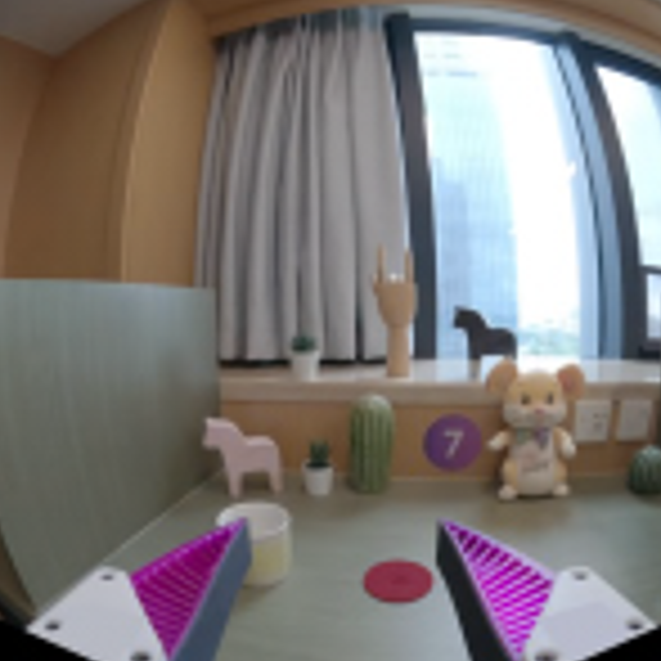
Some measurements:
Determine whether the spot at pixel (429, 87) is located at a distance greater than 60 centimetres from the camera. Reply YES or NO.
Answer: YES.
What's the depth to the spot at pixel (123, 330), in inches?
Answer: The camera sees the spot at pixel (123, 330) at a depth of 21.1 inches.
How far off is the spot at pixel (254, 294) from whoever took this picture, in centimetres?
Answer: The spot at pixel (254, 294) appears at a camera distance of 104.8 centimetres.
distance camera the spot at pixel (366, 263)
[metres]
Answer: The spot at pixel (366, 263) appears at a camera distance of 1.087 metres.
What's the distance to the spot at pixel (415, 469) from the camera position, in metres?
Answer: The estimated depth of the spot at pixel (415, 469) from the camera is 0.756 metres.
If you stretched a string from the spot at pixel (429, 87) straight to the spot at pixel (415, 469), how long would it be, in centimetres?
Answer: In the real scene, the spot at pixel (429, 87) and the spot at pixel (415, 469) are separated by 137.8 centimetres, point to point.
